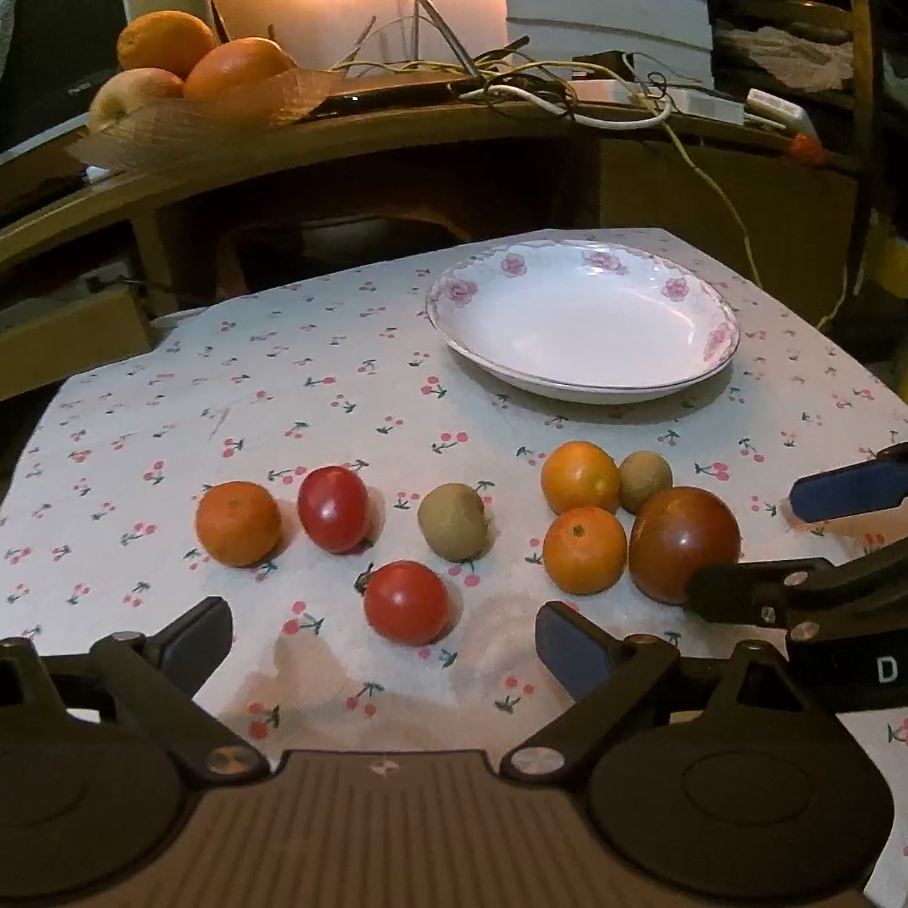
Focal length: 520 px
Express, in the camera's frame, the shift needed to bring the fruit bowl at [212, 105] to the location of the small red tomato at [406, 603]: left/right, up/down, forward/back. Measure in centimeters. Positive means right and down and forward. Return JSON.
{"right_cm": 12.4, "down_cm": 29.6, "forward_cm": -10.8}
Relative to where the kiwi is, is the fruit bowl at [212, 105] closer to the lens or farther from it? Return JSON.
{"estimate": "farther"}
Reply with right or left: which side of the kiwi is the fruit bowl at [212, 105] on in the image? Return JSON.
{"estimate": "left"}
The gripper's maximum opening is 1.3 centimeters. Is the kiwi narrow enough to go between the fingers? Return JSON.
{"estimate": false}
